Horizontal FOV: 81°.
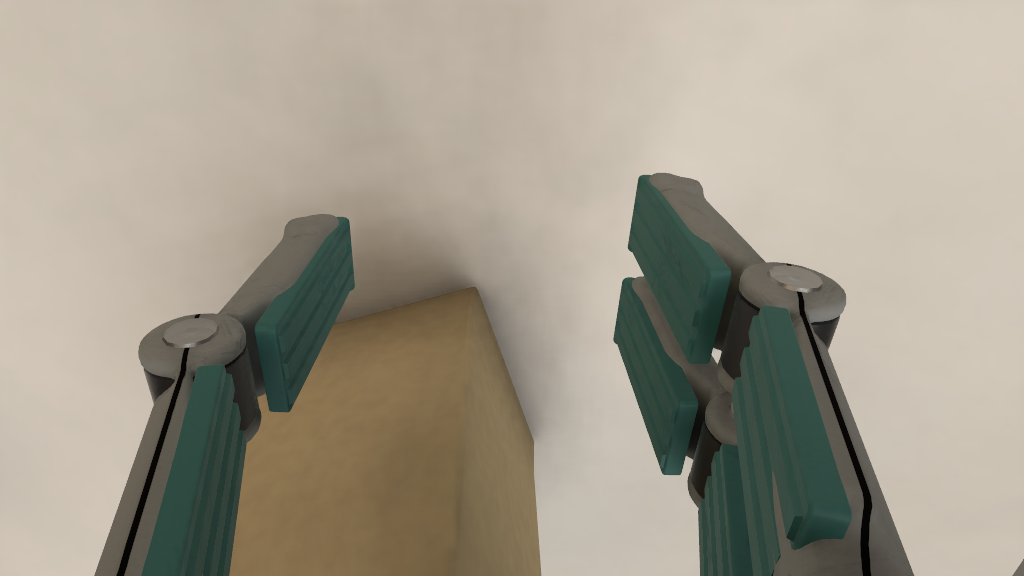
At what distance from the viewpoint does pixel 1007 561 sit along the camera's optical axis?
301 mm

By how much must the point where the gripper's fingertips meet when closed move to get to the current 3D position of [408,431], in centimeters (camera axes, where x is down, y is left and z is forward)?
(3.7, 2.2, 2.8)

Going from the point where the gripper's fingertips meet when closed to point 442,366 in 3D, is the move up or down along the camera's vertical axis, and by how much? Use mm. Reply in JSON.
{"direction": "down", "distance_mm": 23}

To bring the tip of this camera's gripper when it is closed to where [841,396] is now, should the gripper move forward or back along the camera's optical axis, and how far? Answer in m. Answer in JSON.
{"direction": "back", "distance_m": 0.057}

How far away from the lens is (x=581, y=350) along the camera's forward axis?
23.4 cm

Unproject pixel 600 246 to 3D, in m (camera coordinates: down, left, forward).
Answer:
(-0.015, -0.031, 0.213)

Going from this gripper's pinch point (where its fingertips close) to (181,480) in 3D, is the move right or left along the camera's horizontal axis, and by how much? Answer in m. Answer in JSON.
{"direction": "left", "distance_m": 0.033}

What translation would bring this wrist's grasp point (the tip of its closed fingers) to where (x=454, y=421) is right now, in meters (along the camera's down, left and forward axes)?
(0.034, 0.010, 0.026)

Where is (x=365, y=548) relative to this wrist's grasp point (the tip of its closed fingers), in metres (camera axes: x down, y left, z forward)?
(0.055, 0.026, -0.001)

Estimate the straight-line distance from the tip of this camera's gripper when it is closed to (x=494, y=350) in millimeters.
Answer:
93

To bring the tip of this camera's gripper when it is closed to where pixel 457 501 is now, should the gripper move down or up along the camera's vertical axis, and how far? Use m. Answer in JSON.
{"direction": "down", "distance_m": 0.047}

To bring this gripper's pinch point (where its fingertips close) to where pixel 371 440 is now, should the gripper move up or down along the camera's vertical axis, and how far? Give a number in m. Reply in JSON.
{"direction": "down", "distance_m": 0.040}

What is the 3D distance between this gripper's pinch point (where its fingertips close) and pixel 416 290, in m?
0.095

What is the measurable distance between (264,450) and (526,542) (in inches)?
3.25

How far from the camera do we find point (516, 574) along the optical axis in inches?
6.37

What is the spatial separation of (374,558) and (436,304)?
0.336ft

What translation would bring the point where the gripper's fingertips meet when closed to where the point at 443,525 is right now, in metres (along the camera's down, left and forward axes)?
(0.050, 0.010, -0.003)

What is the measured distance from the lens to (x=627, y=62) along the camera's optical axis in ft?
0.603

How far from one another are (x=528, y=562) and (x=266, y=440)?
0.085 m

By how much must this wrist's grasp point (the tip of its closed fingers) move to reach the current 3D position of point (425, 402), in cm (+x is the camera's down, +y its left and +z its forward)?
(3.1, 1.9, 3.7)
